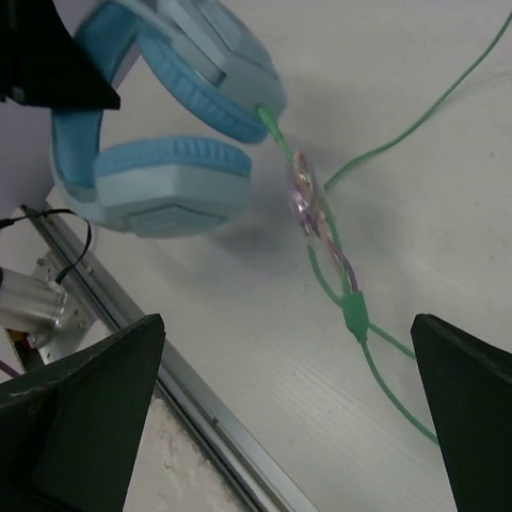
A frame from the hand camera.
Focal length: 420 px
If this photo were printed on thin paper and viewed through the back against a light, would the purple hose at x=1, y=365 appear to the left or right of the headphones at x=166, y=187?
right

Packing a shelf left to right in the order shown in the photo, does the purple hose at x=1, y=365 go in after or before the padded ear cup at x=238, y=123?
before

Would turning the camera left reduce the error in centring the headphones at x=166, y=187?
yes

